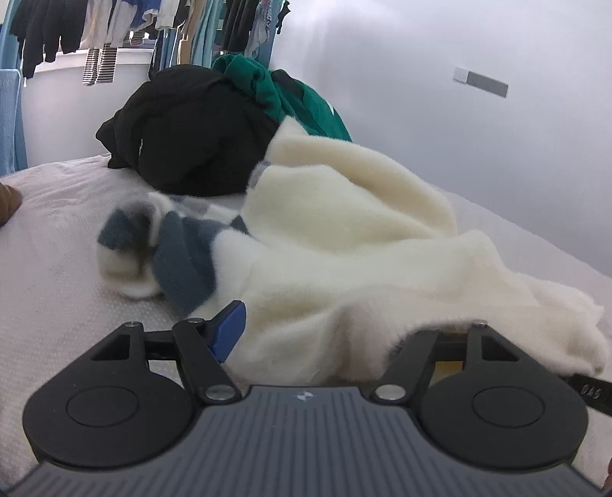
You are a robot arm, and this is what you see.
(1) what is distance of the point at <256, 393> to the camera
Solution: 0.06 metres.
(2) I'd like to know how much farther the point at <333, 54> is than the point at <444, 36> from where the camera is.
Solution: 0.46 metres.
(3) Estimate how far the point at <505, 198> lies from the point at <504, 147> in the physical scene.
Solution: 0.31 metres.
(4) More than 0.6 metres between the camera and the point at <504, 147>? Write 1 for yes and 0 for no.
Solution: 1
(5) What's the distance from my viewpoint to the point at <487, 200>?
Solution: 1.49 metres.
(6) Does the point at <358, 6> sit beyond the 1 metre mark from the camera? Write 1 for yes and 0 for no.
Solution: 1
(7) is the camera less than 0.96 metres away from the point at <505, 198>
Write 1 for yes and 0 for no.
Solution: 0
